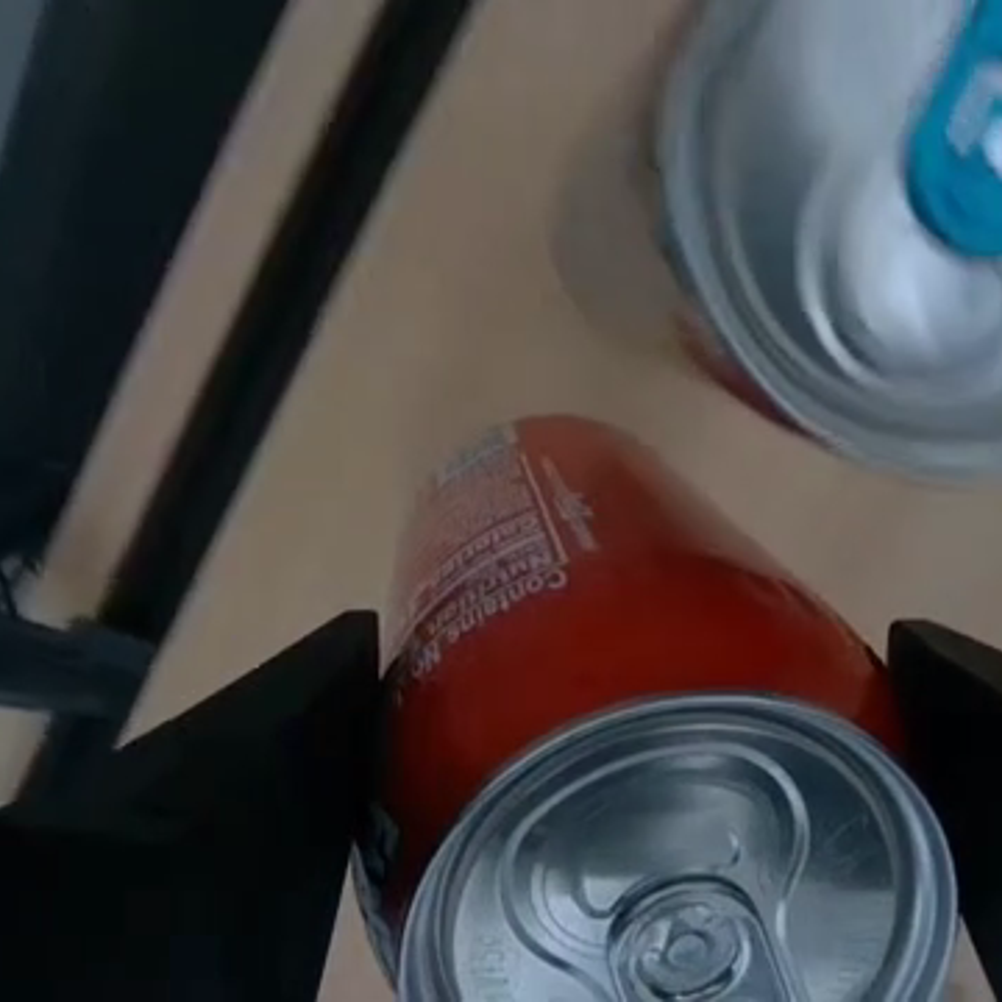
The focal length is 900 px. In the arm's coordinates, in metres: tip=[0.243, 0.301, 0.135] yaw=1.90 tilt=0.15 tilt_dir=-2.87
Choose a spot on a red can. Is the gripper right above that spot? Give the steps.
Red can: at (613, 655)
Going straight down, the gripper lands at: (659, 666)
Offset right in the image ≈ -0.007 m
Offset up in the image ≈ 0.012 m
Image right, in the arm's axes = (cos(yaw), sin(yaw)) = (cos(1.90), sin(1.90)) = (-0.323, 0.946)
Image up, in the arm's axes = (-sin(yaw), cos(yaw)) = (-0.946, -0.323)
Move = offset right × image right + offset up × image up = -0.007 × (-0.323, 0.946) + 0.012 × (-0.946, -0.323) = (-0.009, -0.010) m
Target = tip + move = (0.243, 0.301) + (-0.009, -0.010) = (0.234, 0.291) m
Distance to move = √((-0.009)² + (-0.010)²) = 0.013 m
Lined up (within 0.02 m)? 0.013 < 0.02, so yes
